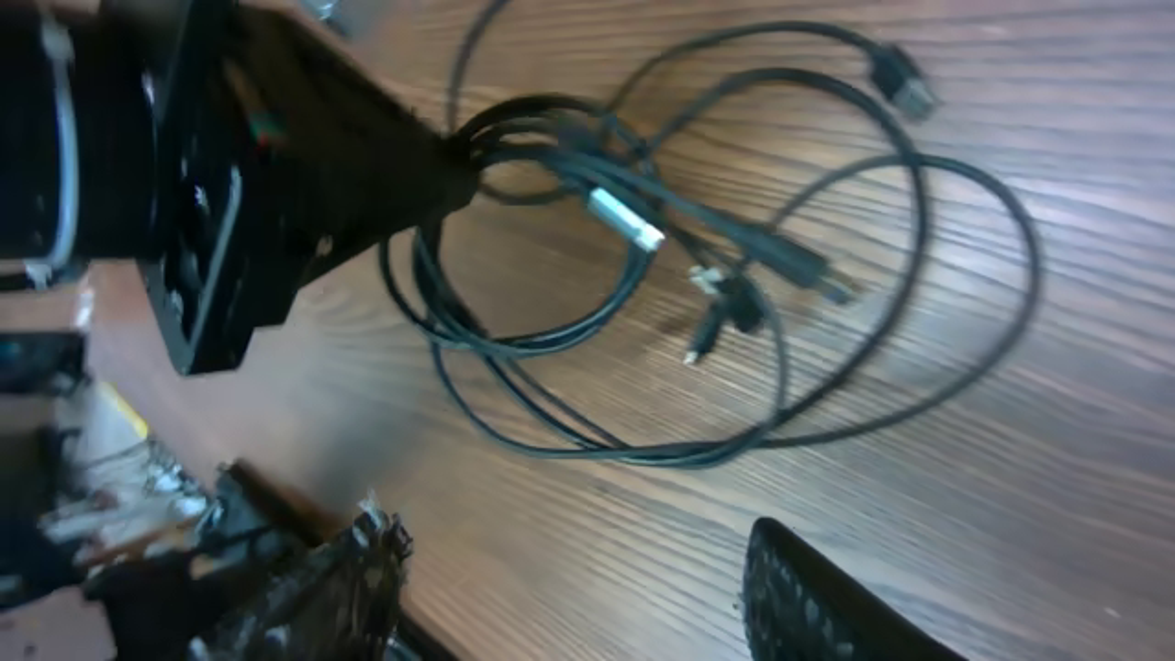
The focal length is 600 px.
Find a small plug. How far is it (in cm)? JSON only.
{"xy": [900, 81], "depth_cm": 24.4}
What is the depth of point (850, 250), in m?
0.258
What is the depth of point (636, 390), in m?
0.319
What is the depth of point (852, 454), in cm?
26.0
